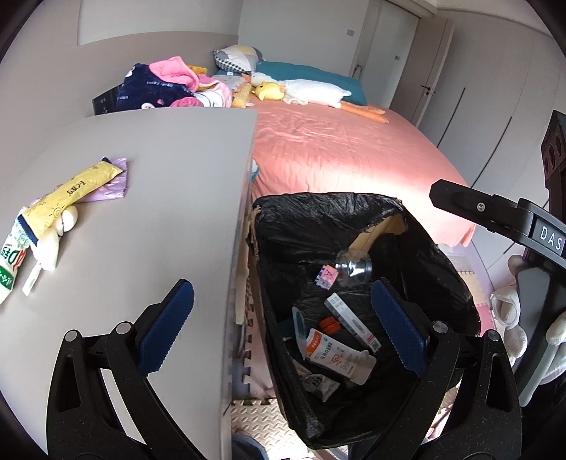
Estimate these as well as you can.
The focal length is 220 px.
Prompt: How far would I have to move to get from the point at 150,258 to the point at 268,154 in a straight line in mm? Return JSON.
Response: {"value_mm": 748}

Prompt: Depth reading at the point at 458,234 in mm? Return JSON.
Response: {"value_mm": 1162}

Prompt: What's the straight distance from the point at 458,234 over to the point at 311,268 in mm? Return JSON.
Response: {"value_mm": 1335}

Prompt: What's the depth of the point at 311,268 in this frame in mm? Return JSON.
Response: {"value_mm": 496}

